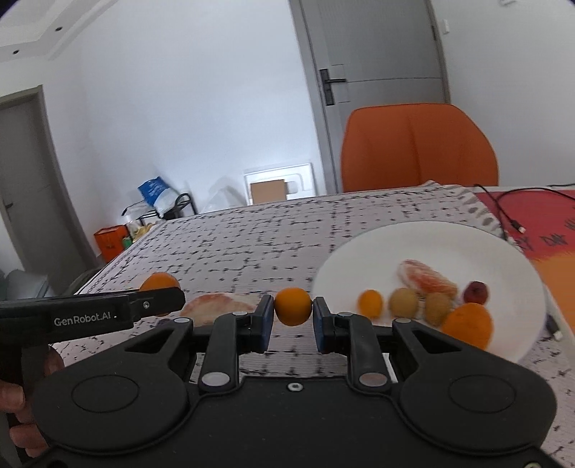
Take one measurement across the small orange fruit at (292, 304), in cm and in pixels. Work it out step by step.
Real size ≈ 2.0 cm
Edge pixels: (292, 287), (292, 326)
Apparent size = 326 - 287 = 39 px
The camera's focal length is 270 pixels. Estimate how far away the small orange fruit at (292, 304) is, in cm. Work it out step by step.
Depth = focal length × real size / apparent size = 270 × 2.0 / 39 = 13.8 cm
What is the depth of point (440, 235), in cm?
25.9
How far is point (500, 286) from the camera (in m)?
0.189
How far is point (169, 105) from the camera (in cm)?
158.6
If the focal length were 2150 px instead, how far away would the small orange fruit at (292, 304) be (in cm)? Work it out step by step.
Depth = focal length × real size / apparent size = 2150 × 2.0 / 39 = 110.3 cm
